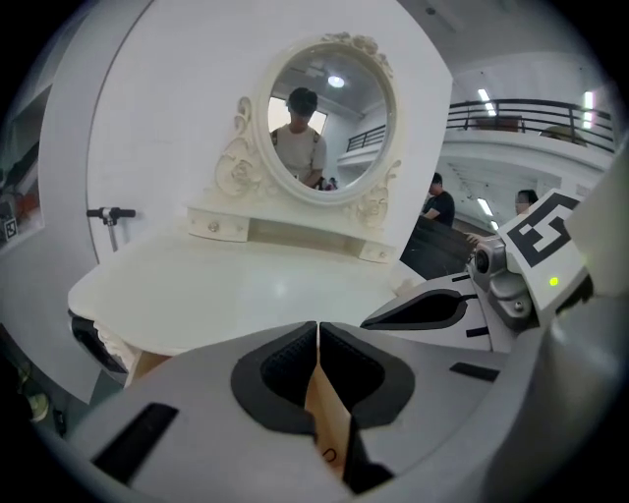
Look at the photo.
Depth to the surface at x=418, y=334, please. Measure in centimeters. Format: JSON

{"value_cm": 8.5}

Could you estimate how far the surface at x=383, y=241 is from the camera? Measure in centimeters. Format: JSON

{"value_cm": 52.3}

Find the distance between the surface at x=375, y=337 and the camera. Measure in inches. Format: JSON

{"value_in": 3.1}

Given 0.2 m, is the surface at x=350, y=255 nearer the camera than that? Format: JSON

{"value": false}

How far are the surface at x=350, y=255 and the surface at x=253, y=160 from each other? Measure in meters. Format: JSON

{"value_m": 0.464}

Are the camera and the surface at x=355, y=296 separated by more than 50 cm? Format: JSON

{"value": false}

